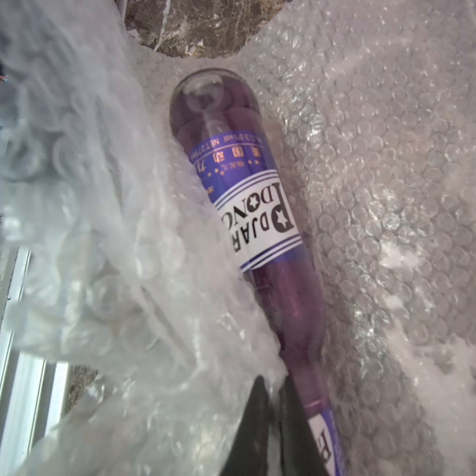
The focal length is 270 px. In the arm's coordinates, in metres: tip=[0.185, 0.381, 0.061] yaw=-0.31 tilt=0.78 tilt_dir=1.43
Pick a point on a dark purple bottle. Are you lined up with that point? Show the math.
Dark purple bottle: at (215, 118)
Where the gripper would land if lowered straight down: (274, 391)
Offset right in the image ≈ -0.032 m
Offset up in the image ≈ 0.116 m
Image right, in the arm's axes = (cos(yaw), sin(yaw)) = (cos(-0.31), sin(-0.31)) = (0.952, -0.305)
Image up, in the arm's axes = (-sin(yaw), cos(yaw)) = (0.305, 0.952)
Move = offset right × image right + offset up × image up = -0.032 × (0.952, -0.305) + 0.116 × (0.305, 0.952) = (0.005, 0.120) m
New position = tip + move = (0.185, 0.381) + (0.005, 0.120) = (0.190, 0.501) m
Distance to move = √(0.005² + 0.120²) = 0.120 m
Lined up (within 0.02 m)? 0.120 ≥ 0.02, so no
